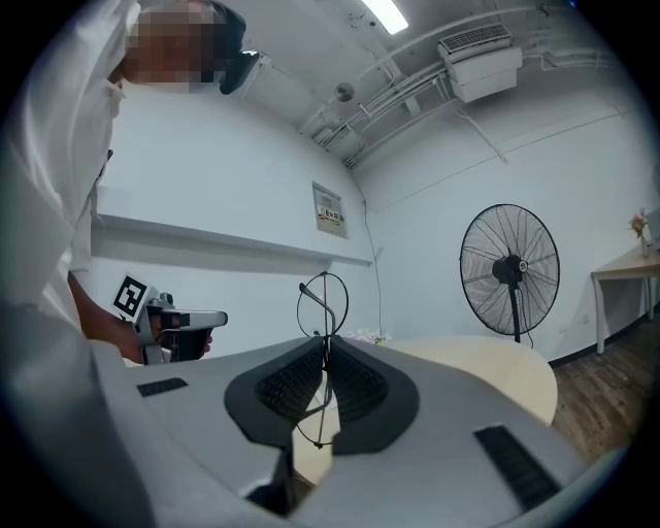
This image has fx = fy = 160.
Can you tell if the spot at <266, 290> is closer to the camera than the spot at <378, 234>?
Yep
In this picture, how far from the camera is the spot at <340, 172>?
2.02 m from the camera.
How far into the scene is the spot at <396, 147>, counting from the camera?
About 1.83 m from the camera.
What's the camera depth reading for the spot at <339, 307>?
1.31 m.
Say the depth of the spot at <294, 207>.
That's 1.19 m.
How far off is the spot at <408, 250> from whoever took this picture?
It's 1.66 m away.
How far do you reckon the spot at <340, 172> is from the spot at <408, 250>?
Somewhere around 1.38 m.
